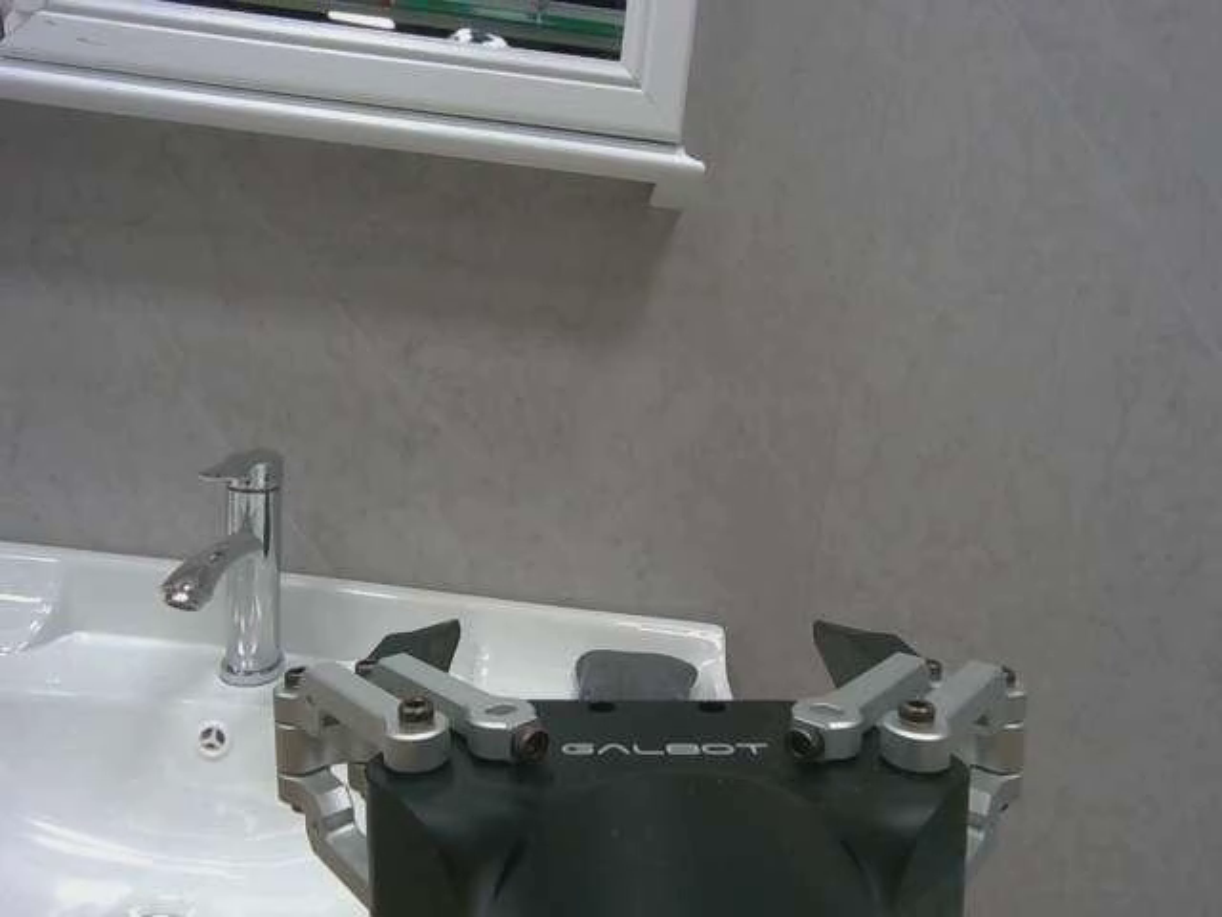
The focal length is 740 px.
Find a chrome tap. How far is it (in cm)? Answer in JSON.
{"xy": [239, 562], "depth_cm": 57.3}
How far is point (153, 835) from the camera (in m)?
0.542
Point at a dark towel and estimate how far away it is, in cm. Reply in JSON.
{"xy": [640, 673], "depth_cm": 58.3}
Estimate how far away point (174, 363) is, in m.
0.634
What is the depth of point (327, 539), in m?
0.663
